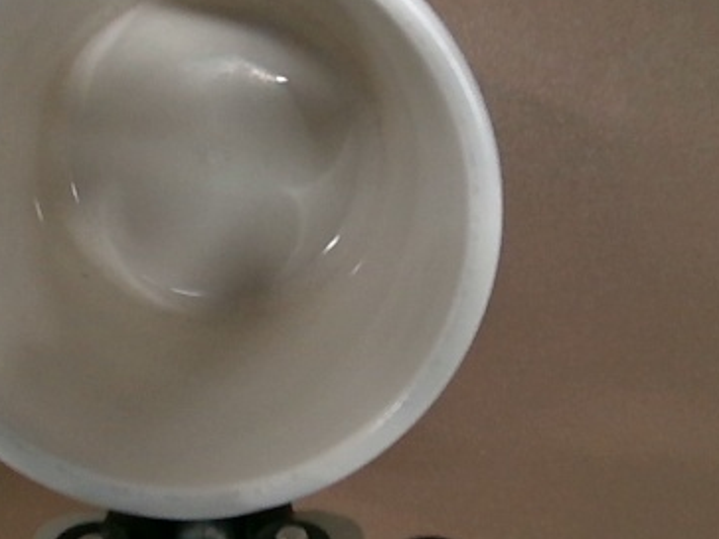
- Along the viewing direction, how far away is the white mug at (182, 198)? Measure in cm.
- around 19.2cm
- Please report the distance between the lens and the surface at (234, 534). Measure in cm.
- around 13.7cm
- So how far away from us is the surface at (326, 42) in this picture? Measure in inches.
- around 6.8in
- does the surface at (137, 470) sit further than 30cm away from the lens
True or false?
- false
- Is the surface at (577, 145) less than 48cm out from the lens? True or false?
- true
